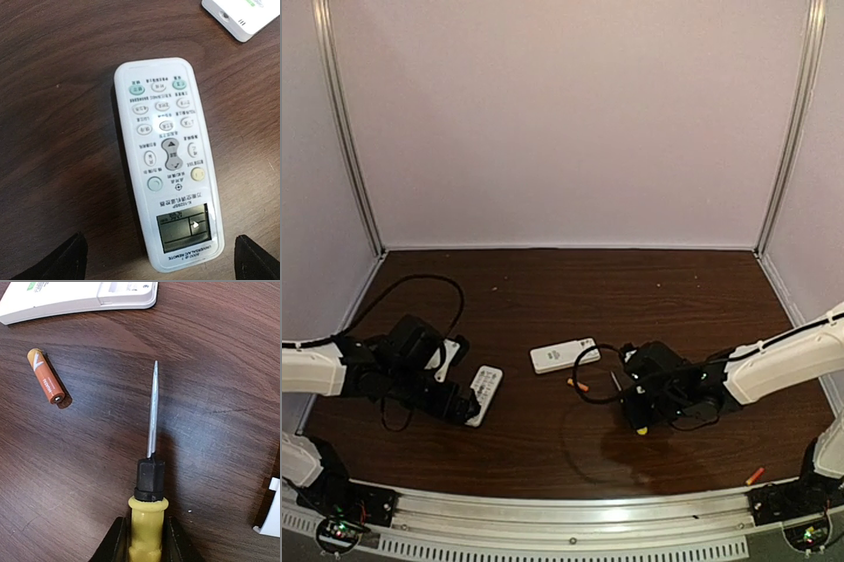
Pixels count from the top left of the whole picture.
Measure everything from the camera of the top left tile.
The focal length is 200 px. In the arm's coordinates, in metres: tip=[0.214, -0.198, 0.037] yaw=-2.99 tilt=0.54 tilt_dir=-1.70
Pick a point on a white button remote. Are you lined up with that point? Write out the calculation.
White button remote: pixel (168, 168)
Going straight down, the gripper lands at: (157, 240)
Offset right in the image ≈ 0.005 m
Offset up in the image ≈ 0.042 m
Image right, in the arm's axes = (cos(yaw), sin(yaw)) = (cos(-2.99), sin(-2.99)) = (-0.989, -0.151)
Image up, in the arm's axes = (-sin(yaw), cos(yaw)) = (0.151, -0.989)
Move = offset right × image right + offset up × image up = 0.005 × (-0.989, -0.151) + 0.042 × (0.151, -0.989) = (0.001, -0.042) m
New position = tip + move = (0.214, -0.198) + (0.001, -0.042) = (0.215, -0.240) m
Length of the move = √(0.001² + (-0.042)²) = 0.042 m
Lined up (within 0.02 m)? 0.042 ≥ 0.02, so no
